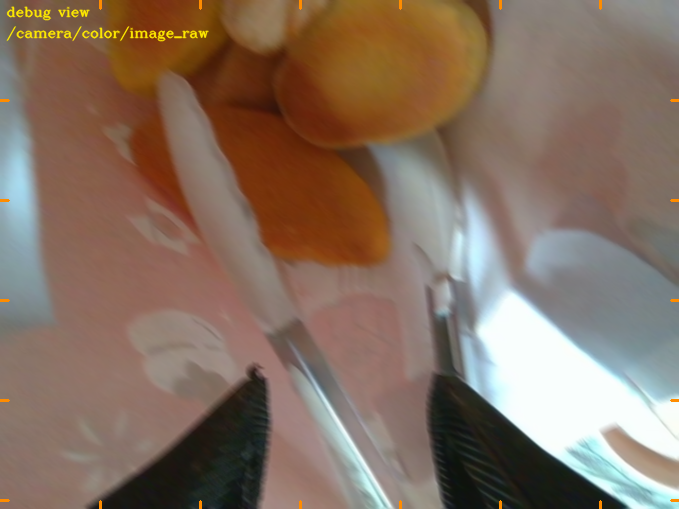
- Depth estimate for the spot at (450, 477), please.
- ~3.3 inches
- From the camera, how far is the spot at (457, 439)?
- ~3.1 inches
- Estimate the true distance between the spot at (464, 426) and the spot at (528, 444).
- ~0.5 inches
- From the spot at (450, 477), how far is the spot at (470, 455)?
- ~0.7 inches
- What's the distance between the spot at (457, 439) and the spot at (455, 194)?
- ~2.3 inches
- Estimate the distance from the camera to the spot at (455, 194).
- ~4.2 inches
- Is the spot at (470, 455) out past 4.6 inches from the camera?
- No
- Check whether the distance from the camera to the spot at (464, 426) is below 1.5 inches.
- No
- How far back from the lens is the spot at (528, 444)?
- ~2.4 inches
